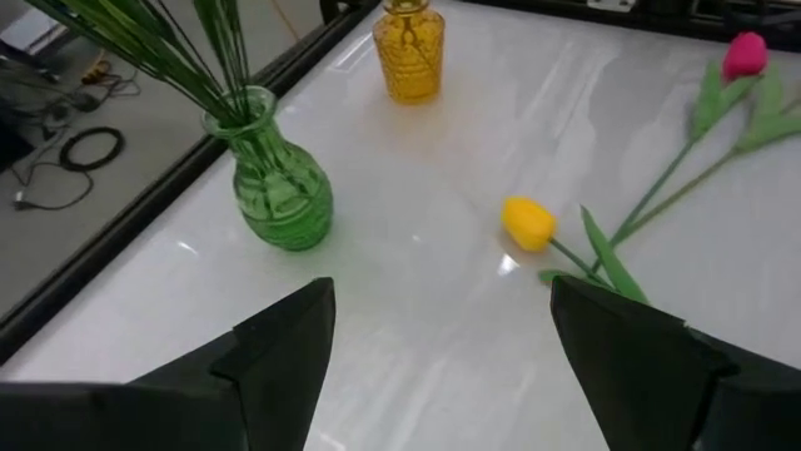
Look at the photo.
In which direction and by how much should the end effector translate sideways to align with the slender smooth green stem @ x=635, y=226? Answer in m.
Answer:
0.179 m to the right
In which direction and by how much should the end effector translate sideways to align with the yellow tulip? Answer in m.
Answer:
0.087 m to the right
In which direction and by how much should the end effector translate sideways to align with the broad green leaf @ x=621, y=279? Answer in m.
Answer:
0.147 m to the right
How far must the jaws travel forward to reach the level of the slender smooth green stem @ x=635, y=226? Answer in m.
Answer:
0.216 m
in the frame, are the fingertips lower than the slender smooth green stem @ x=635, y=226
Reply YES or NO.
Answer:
YES
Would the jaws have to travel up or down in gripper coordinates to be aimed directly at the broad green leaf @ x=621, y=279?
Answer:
down
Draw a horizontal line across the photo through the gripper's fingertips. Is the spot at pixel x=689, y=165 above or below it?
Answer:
above
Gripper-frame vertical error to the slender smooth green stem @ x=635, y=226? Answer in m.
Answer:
0.055 m down
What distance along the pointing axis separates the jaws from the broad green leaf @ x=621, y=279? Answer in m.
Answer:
0.166 m
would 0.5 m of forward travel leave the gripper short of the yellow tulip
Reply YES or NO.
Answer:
NO
